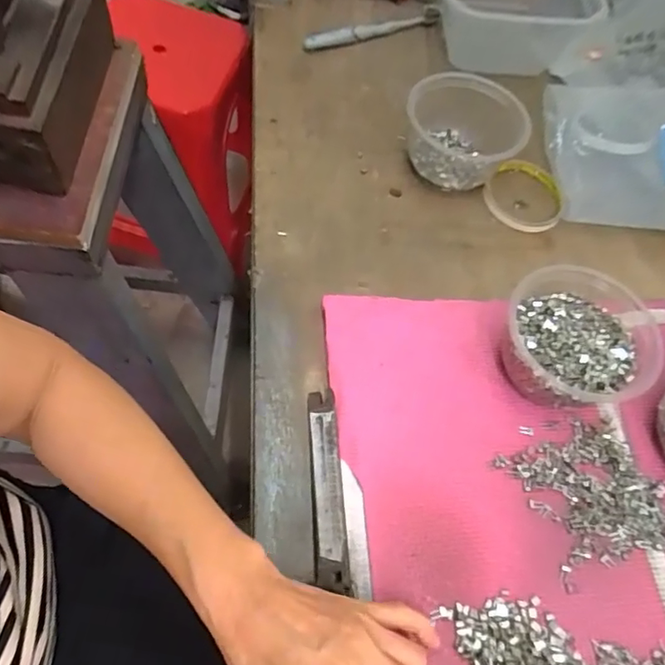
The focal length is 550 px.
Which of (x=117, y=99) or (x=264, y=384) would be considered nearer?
(x=264, y=384)

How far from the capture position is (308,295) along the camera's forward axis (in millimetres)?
486

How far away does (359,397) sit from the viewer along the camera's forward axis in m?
0.428

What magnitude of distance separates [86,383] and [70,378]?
1.1 centimetres

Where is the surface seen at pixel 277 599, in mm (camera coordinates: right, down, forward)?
(-32, 153, 298)

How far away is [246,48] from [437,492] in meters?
0.968

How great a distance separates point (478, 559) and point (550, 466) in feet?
0.305

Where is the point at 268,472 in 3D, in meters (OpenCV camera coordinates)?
(-0.048, 0.105, 0.397)

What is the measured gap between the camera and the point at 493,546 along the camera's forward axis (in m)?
0.379

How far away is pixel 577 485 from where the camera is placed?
40.8 centimetres

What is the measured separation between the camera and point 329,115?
23.79 inches

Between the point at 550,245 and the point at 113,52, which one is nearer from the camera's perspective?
the point at 550,245

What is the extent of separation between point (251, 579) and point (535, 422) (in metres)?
0.255

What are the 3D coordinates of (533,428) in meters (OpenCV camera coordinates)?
(0.157, 0.077, 0.431)

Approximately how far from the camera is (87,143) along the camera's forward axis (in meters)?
0.589

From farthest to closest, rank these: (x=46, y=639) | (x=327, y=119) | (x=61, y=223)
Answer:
1. (x=327, y=119)
2. (x=61, y=223)
3. (x=46, y=639)

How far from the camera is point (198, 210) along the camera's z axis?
905 mm

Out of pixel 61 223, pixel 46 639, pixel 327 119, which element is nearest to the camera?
pixel 46 639

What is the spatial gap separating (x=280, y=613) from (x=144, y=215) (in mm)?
732

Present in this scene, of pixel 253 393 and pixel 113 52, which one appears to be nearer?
pixel 253 393

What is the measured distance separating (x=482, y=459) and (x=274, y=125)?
0.387m

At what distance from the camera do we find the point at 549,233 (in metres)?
0.553

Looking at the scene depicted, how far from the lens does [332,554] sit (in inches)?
13.75
